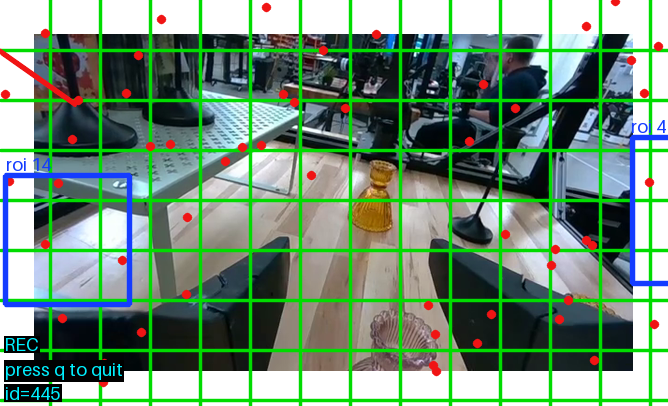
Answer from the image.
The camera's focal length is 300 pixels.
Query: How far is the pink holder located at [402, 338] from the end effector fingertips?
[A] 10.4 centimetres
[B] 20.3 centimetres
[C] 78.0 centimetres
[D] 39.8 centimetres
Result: A
